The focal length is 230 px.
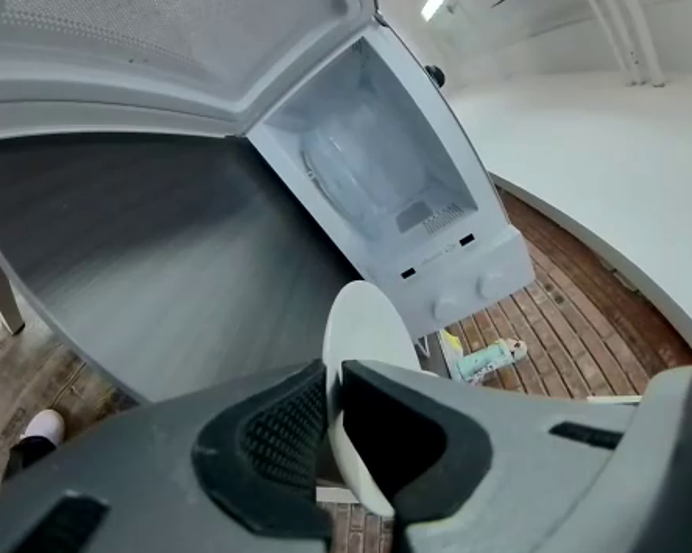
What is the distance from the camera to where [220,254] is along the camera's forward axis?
18.7 centimetres

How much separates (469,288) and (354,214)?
0.24 m

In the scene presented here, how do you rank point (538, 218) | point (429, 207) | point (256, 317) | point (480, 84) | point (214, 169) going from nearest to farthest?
1. point (256, 317)
2. point (214, 169)
3. point (429, 207)
4. point (538, 218)
5. point (480, 84)

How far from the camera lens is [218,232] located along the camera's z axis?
0.637 ft

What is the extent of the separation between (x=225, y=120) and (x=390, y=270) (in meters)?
0.31

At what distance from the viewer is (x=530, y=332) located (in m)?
0.73

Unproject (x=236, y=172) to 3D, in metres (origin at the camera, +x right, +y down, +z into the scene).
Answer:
(-0.134, -0.126, 0.251)

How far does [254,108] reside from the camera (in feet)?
0.75

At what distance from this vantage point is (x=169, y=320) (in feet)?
0.42

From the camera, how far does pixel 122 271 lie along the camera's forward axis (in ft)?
0.36

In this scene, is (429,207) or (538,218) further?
(538,218)

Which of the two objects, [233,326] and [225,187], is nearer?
[233,326]

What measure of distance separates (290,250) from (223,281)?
0.371 ft

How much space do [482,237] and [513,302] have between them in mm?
722

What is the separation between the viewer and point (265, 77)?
0.20m

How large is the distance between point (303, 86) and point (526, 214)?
1.29 metres

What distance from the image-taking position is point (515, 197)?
1.15 metres

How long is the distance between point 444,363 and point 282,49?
0.79 metres

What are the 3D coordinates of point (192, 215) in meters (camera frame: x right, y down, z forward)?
(-0.132, -0.050, 0.174)

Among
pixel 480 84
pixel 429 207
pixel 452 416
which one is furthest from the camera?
pixel 480 84

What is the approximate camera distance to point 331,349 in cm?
11.6

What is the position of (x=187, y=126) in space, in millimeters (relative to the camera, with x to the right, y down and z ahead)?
(-159, -148, 179)

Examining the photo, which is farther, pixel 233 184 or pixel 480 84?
pixel 480 84
